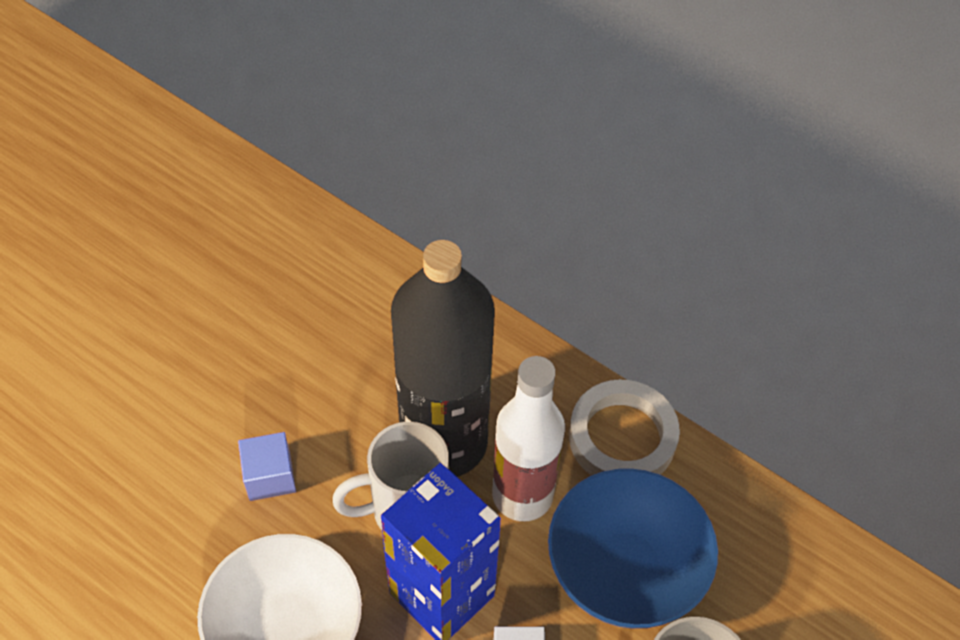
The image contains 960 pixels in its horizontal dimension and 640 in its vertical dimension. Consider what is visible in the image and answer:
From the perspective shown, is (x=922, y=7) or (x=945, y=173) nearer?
(x=945, y=173)

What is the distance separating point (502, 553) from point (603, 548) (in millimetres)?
96

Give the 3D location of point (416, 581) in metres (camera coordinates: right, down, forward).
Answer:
(-0.054, 0.221, 1.026)

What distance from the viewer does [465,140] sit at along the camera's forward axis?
2.631 meters

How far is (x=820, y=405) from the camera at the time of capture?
7.505 feet

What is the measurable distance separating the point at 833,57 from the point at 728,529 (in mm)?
1896

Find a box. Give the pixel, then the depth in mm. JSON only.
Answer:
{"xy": [441, 552], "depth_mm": 963}

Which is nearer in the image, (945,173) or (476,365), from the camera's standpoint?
(476,365)

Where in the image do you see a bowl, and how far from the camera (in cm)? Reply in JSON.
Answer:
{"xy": [632, 548], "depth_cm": 115.5}

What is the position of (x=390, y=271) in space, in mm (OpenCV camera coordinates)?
(-98, -53, 1330)

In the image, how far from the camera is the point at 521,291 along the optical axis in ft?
7.929

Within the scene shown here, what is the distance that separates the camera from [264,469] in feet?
3.764

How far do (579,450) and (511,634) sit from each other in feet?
0.659

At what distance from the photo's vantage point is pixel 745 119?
268.1cm

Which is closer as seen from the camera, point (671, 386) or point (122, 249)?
point (122, 249)

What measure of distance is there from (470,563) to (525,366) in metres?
0.168

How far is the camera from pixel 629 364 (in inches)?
91.68

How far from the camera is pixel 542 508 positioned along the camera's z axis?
1.161m

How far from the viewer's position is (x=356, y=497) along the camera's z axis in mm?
1182
